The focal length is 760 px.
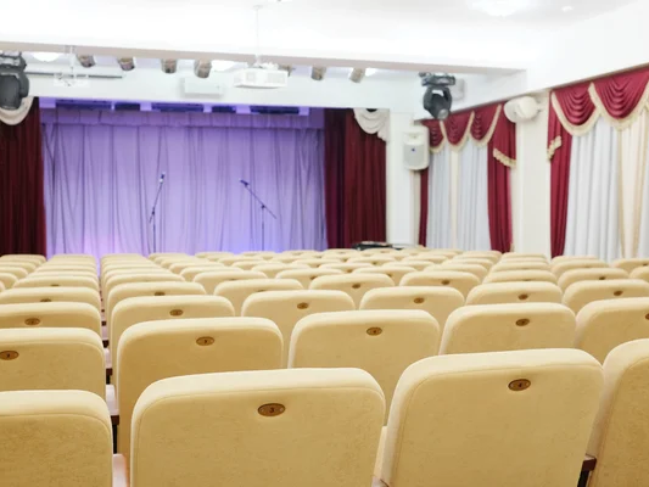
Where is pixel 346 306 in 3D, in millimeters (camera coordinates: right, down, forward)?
(97, 277, 3347)

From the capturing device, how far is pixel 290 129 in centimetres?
1463

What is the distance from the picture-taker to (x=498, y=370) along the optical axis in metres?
1.63

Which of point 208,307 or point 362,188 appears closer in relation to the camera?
point 208,307

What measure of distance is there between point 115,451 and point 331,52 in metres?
7.93

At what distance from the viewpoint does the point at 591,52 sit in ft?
30.1

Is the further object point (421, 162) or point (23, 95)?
point (421, 162)

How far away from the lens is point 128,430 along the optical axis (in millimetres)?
2324

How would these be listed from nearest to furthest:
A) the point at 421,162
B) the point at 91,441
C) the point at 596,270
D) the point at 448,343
the point at 91,441 < the point at 448,343 < the point at 596,270 < the point at 421,162

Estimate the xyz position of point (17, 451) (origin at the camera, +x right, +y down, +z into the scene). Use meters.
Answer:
(-0.54, 0.36, 1.32)

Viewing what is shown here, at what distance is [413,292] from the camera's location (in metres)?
3.50

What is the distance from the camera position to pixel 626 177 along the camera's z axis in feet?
29.3

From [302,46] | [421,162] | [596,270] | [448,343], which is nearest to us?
[448,343]

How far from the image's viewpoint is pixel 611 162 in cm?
922

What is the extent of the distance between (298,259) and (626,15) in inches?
186

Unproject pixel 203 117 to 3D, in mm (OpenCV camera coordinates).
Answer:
(-2224, -2325, 13962)

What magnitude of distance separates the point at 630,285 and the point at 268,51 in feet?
22.2

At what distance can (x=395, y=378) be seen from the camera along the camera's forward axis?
2.62 metres

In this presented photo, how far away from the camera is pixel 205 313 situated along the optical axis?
2991 millimetres

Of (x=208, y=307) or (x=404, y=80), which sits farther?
(x=404, y=80)

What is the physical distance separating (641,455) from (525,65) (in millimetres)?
9299

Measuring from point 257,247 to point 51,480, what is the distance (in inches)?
524

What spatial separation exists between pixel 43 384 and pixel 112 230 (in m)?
12.2
